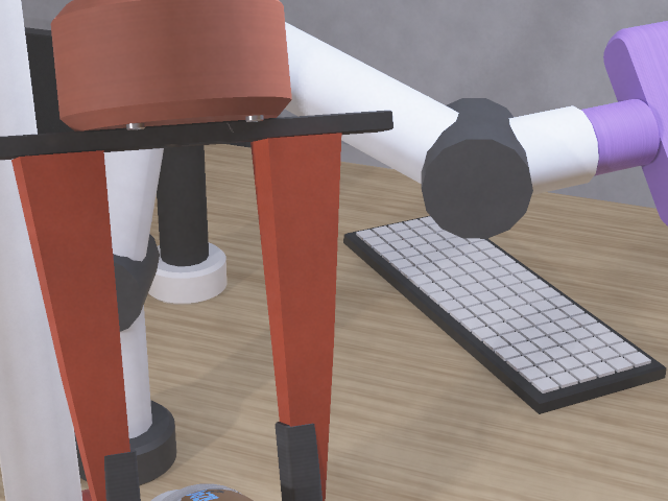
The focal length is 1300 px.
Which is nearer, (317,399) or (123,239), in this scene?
(317,399)

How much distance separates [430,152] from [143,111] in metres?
0.42

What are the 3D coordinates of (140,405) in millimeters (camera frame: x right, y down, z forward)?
(-146, 117, 977)

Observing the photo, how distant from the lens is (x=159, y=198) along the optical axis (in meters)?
1.22

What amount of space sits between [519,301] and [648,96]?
17.30 inches

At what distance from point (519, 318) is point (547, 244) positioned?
19.7 cm

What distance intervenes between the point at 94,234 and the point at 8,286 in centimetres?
31.2

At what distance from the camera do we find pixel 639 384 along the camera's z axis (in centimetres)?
111.5

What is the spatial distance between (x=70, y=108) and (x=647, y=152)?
516mm

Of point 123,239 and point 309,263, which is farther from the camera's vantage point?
point 123,239

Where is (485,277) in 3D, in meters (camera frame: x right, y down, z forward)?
(0.147, 0.026, 1.262)

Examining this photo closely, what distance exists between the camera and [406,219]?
1.42m

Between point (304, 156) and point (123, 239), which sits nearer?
point (304, 156)

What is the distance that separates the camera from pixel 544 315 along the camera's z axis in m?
1.20

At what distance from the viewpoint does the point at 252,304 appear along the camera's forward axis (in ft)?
4.09

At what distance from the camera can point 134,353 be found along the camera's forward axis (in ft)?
3.13

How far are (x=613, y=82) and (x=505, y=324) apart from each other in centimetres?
38.8

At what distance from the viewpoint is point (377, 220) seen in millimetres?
1417

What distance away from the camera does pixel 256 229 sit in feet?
4.58

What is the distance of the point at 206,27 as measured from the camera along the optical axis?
0.34 meters

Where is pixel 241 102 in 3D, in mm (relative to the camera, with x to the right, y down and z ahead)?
(-25, -40, 347)
